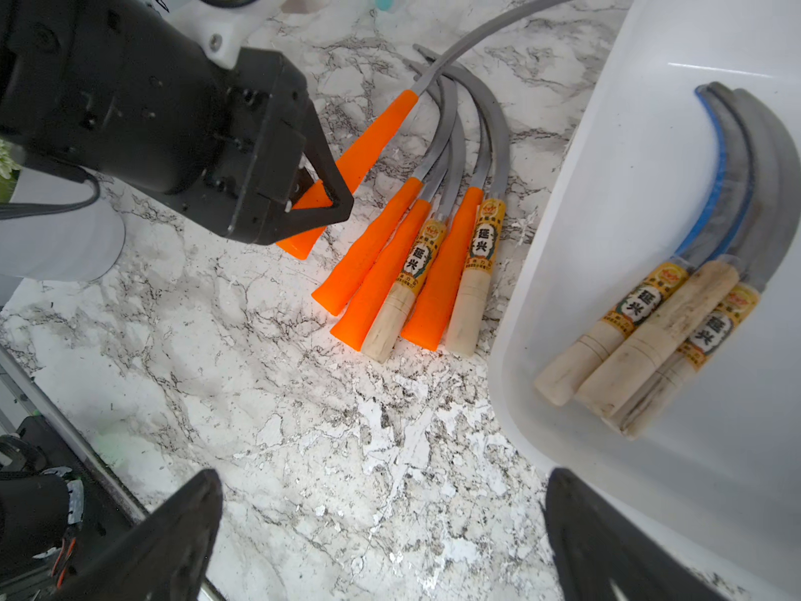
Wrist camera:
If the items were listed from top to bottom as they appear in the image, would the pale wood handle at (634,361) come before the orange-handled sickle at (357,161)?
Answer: No.
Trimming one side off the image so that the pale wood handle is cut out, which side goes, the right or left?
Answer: Right.
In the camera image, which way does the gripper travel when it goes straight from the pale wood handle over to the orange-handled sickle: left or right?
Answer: Left.
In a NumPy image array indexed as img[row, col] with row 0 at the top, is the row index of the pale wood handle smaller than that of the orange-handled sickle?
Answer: No.
